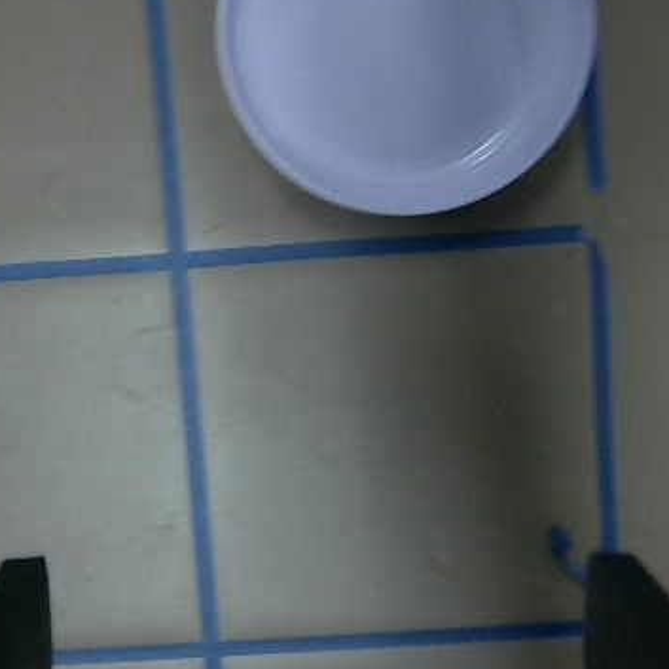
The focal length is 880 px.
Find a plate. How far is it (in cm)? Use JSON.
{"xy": [406, 25], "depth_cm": 48.5}
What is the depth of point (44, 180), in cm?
50.0
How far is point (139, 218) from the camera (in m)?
0.50
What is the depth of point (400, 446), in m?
0.52
